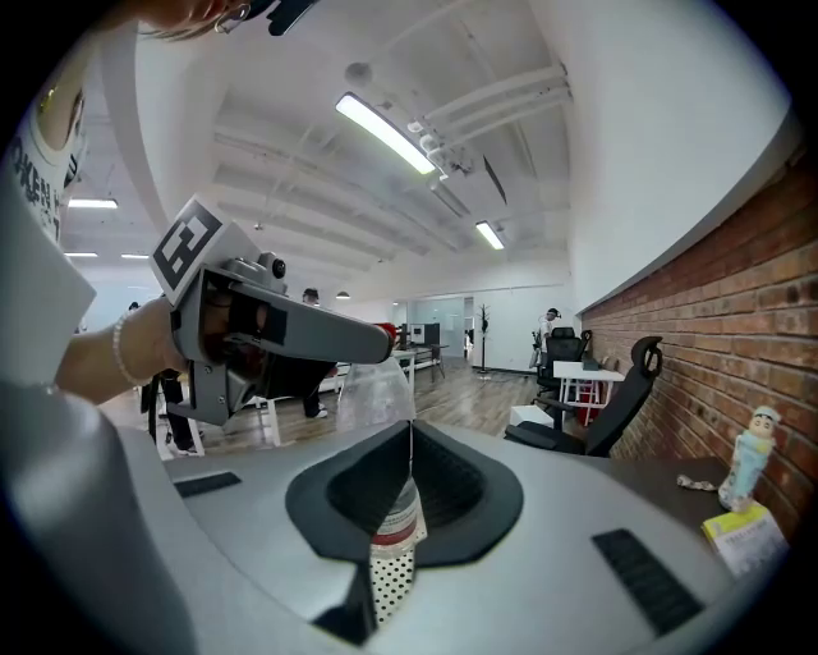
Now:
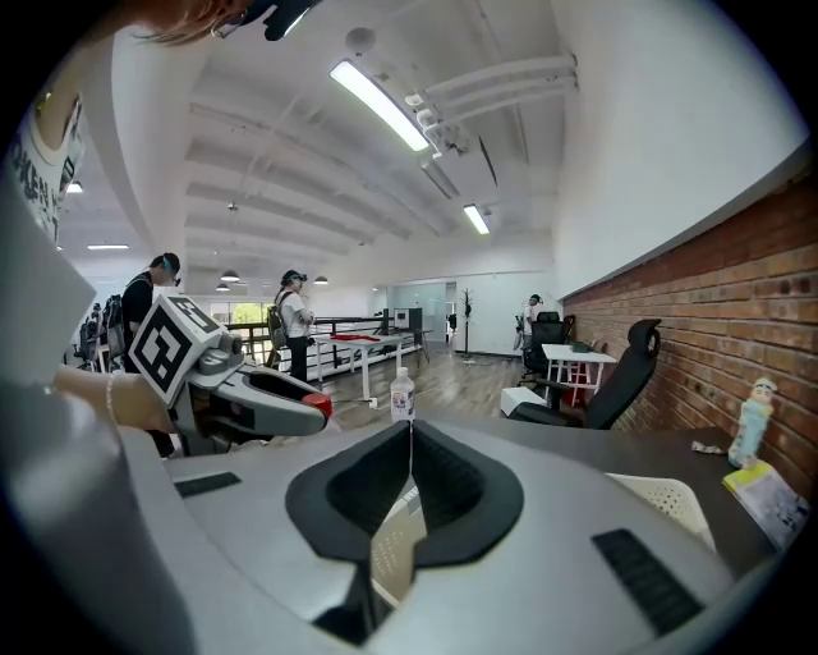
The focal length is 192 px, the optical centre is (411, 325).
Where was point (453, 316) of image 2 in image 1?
[471, 331]
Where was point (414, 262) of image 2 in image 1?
[432, 278]
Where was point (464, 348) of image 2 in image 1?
[481, 364]
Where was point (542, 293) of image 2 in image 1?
[560, 307]
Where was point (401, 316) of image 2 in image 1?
[417, 331]
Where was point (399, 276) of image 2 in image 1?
[417, 292]
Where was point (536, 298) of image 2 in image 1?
[554, 313]
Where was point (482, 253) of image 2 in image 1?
[499, 268]
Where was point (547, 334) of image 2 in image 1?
[564, 350]
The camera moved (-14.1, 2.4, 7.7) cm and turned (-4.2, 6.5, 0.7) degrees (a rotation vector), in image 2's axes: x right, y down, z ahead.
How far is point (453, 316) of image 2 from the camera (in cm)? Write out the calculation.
Match in image 1: (471, 331)
Lens distortion: small
Corrected for the turn = (471, 331) rotated by (4.2, -6.5, -0.7) degrees = (448, 316)
Parallax in x = 448 − 453 = -5 px, too small to triangulate
Depth by eye ≈ 540.8 cm
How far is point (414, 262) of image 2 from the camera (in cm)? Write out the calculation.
Match in image 1: (432, 278)
Lens distortion: small
Corrected for the turn = (432, 278) rotated by (4.2, -6.5, -0.7) degrees = (410, 263)
Parallax in x = 410 − 414 = -4 px, too small to triangulate
Depth by eye ≈ 574.5 cm
